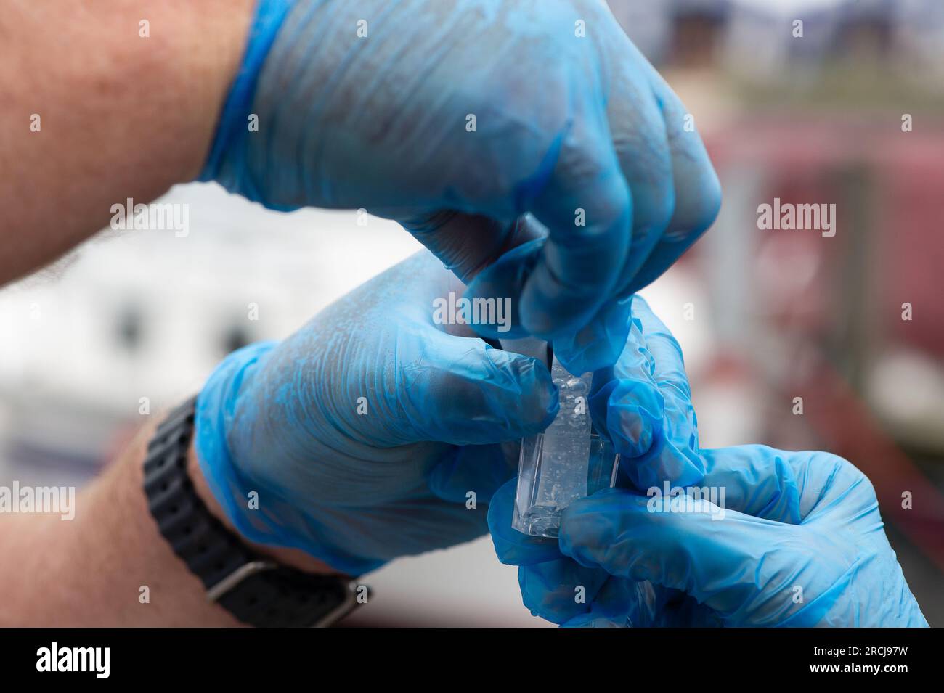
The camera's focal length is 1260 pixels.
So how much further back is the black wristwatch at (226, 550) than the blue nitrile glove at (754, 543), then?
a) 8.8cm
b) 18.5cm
a
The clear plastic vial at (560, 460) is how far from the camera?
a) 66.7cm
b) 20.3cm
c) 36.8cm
c
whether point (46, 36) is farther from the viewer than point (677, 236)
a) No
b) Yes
a
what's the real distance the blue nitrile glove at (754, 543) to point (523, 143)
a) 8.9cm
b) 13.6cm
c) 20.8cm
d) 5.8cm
b
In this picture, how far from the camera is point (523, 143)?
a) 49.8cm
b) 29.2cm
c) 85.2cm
b
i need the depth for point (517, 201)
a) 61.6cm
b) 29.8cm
b
